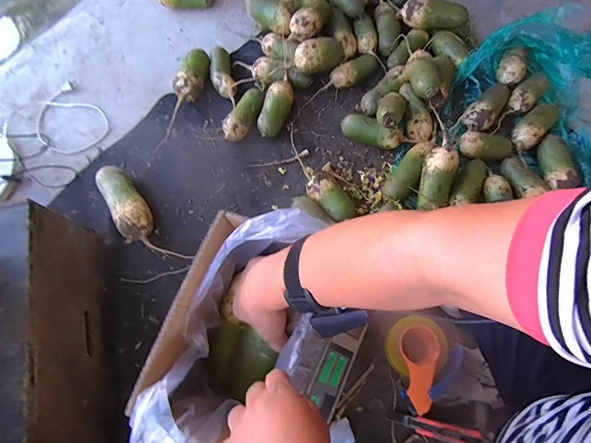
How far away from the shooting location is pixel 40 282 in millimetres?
649

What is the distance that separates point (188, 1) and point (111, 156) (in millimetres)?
527

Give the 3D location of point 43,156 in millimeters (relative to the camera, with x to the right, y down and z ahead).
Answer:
(-647, -169, 945)

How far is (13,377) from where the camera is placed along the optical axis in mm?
582

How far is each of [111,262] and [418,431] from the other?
74.8cm

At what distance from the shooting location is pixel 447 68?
34.24 inches

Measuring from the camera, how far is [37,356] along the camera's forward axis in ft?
1.94

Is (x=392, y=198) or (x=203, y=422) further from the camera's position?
(x=392, y=198)

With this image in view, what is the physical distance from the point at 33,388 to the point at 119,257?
30.6 centimetres

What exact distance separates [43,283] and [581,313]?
77.2 cm

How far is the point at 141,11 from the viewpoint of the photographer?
3.601 feet

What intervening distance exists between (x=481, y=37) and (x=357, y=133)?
54.9cm

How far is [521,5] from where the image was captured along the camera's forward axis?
99.0 centimetres

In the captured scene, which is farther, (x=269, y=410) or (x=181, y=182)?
(x=181, y=182)

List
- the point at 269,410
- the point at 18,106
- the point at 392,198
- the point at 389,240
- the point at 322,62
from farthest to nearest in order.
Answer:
1. the point at 18,106
2. the point at 322,62
3. the point at 392,198
4. the point at 269,410
5. the point at 389,240

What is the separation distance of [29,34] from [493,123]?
1.40 m

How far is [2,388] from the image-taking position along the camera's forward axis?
57.2 cm

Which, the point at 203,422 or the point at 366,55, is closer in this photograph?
the point at 203,422

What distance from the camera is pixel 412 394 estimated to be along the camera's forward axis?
632mm

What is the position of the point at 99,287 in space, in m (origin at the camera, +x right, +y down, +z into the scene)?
(-0.432, 0.147, 0.802)

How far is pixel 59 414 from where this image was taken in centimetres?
61.2

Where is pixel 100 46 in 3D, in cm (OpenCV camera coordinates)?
(-57.1, -51.8, 106.8)

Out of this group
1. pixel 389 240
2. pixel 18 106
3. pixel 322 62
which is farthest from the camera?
pixel 18 106
